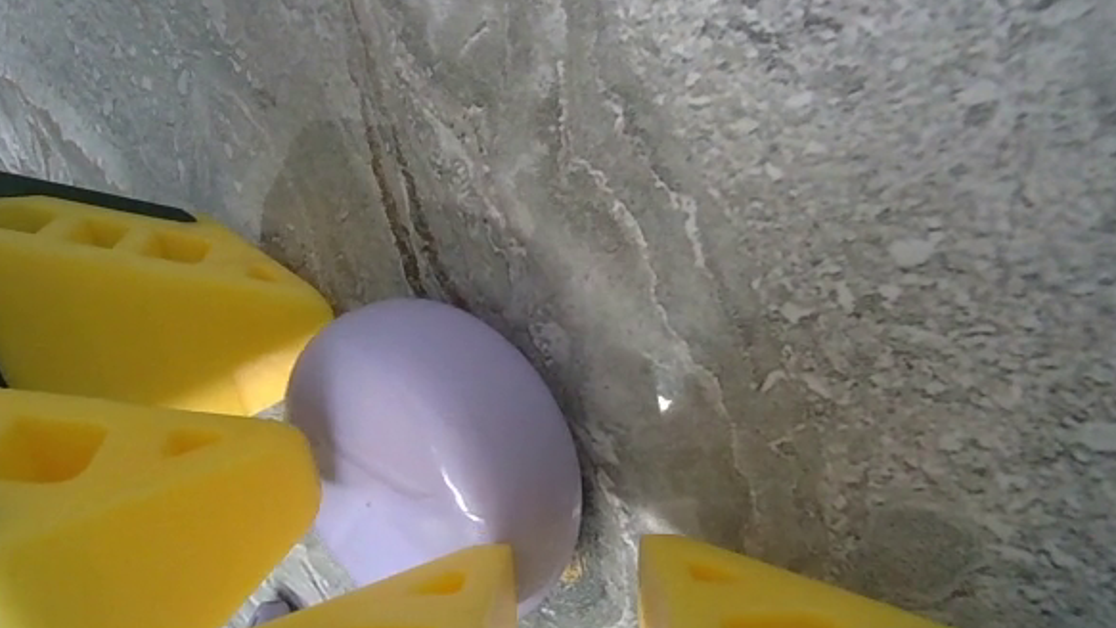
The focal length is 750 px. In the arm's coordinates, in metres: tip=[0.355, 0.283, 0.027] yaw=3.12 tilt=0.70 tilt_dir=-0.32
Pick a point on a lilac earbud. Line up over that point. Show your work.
Lilac earbud: at (435, 427)
Spot straight below the gripper: (575, 573)
Gap right in the picture ≈ -0.012 m
Gap up in the picture ≈ 0.020 m
Picture right, in the arm's axes = (cos(yaw), sin(yaw)) = (cos(3.12), sin(3.12)) = (-1.000, 0.022)
Picture up, in the arm's axes = (-sin(yaw), cos(yaw)) = (-0.022, -1.000)
Move = gap right × picture right + gap up × picture up = -0.012 × (-1.000, 0.022) + 0.020 × (-0.022, -1.000) = (0.012, -0.020) m
New position = tip + move = (0.355, 0.283) + (0.012, -0.020) = (0.367, 0.263) m
Distance to move = √(0.012² + (-0.020)²) = 0.023 m
Lined up to begin with (within 0.02 m)? 0.023 ≥ 0.02, so no
